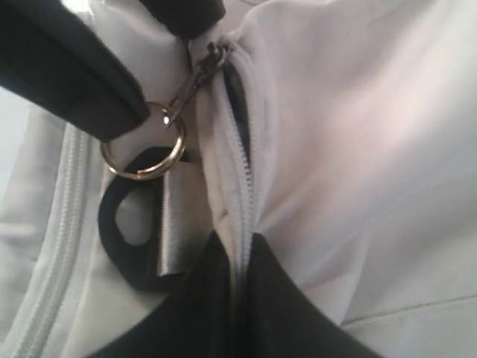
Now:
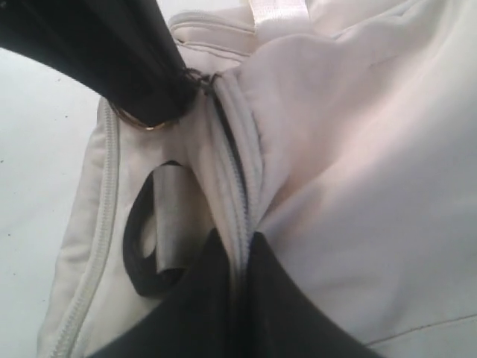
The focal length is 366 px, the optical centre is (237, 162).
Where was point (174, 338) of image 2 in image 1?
on the gripper
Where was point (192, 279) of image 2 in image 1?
on the gripper
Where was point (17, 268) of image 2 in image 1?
out of view
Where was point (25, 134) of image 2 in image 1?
out of view
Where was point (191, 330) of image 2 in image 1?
on the gripper
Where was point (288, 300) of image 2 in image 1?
on the gripper
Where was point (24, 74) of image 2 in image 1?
out of view
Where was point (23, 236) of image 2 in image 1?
out of view
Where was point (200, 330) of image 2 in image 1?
on the gripper
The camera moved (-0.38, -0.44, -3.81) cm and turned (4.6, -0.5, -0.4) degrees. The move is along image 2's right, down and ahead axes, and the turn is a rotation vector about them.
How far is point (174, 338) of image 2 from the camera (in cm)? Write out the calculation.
In image 1: it moves with the camera, so can't triangulate
Estimated depth ≈ 6.3 cm
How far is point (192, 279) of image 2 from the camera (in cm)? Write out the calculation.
In image 1: it moves with the camera, so can't triangulate
Estimated depth ≈ 8.6 cm
